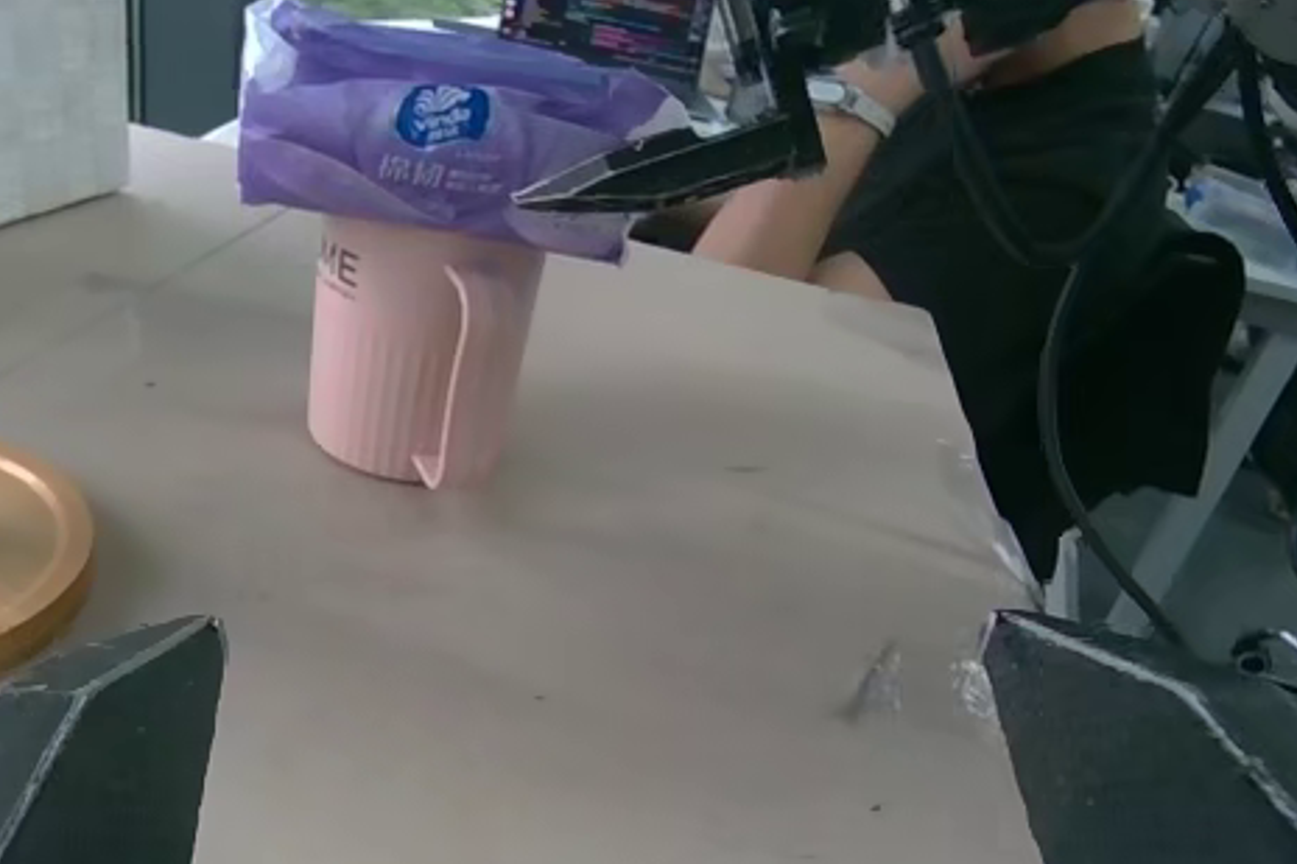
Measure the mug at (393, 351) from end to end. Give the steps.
Physical span ≈ 7.4 cm
Endpoints: (312, 338), (519, 373)
Span in pixels = √((519 − 312)² + (373 − 338)²) = 210 px
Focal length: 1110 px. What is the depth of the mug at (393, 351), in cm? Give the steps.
Distance from the camera = focal length × physical span / span in pixels = 1110 × 7.4 / 210 = 39.1 cm
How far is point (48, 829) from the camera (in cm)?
6.7
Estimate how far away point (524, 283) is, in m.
0.350
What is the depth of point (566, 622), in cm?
34.2
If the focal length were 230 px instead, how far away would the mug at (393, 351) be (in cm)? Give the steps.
Distance from the camera = focal length × physical span / span in pixels = 230 × 7.4 / 210 = 8.1 cm
